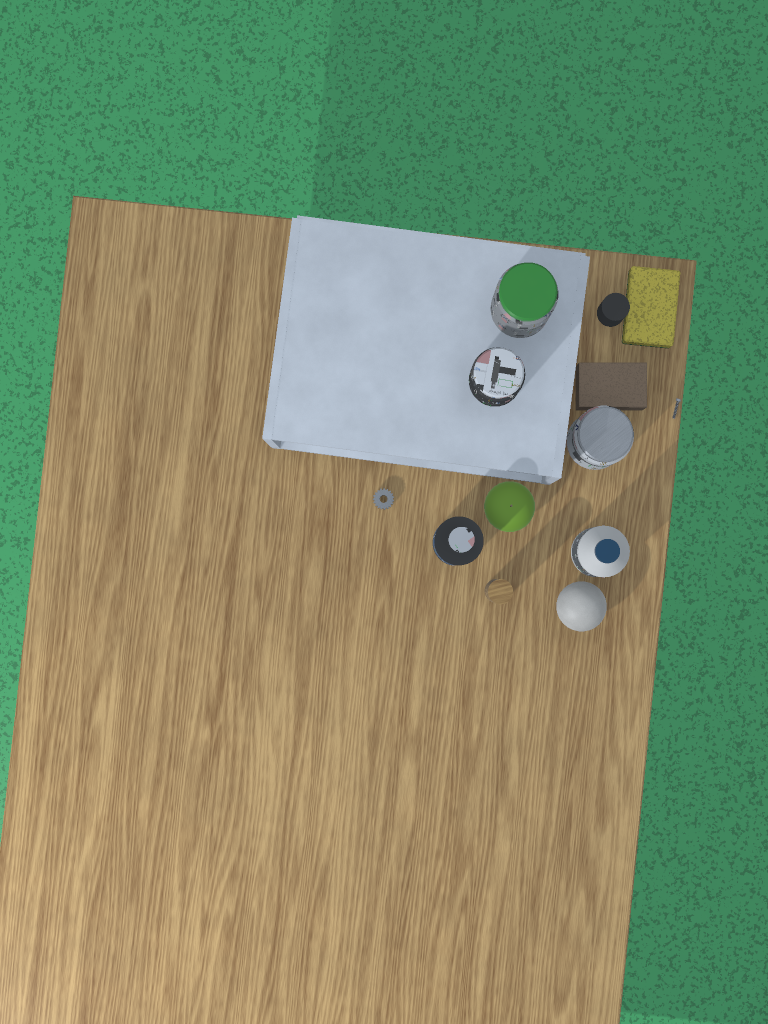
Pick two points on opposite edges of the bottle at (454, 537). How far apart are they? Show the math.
Real size ≈ 5.8 cm
Edges: (441, 524), (475, 558)
Size in pixels = √((475 - 441)² + (558 - 524)²) = 48 px
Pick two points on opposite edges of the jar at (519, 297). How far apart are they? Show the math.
Real size ≈ 6.9 cm
Edges: (496, 286), (550, 313)
Size in pixels = √((550 - 496)² + (313 - 286)²) = 60 px
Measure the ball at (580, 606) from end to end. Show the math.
Real size ≈ 6.3 cm
Edges: (556, 606), (606, 606)
Size in pixels = 606 - 556 = 50 px
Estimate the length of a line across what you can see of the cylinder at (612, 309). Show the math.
Real size ≈ 4.3 cm
Edges: (602, 322), (624, 296)
Size in pixels = √((624 - 602)² + (322 - 296)²) = 34 px
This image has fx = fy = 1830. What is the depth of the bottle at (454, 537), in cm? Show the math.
Depth = focal length · real size / size in pixels = 1830 · 5.8 / 48 = 221.1 cm
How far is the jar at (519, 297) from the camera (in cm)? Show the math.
Depth = focal length · real size / size in pixels = 1830 · 6.9 / 60 = 210.4 cm
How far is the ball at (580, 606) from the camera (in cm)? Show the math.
Depth = focal length · real size / size in pixels = 1830 · 6.3 / 50 = 230.6 cm
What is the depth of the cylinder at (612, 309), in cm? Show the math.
Depth = focal length · real size / size in pixels = 1830 · 4.3 / 34 = 231.4 cm
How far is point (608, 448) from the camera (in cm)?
224.7
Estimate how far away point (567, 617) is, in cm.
231.9
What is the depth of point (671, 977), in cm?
301.2
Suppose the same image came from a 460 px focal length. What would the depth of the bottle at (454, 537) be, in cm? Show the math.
Depth = focal length · real size / size in pixels = 460 · 5.8 / 48 = 55.6 cm
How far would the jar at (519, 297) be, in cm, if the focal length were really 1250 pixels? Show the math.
Depth = focal length · real size / size in pixels = 1250 · 6.9 / 60 = 143.8 cm
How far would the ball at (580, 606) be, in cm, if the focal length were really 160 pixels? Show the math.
Depth = focal length · real size / size in pixels = 160 · 6.3 / 50 = 20.2 cm
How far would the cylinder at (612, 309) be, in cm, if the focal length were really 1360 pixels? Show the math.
Depth = focal length · real size / size in pixels = 1360 · 4.3 / 34 = 172.0 cm
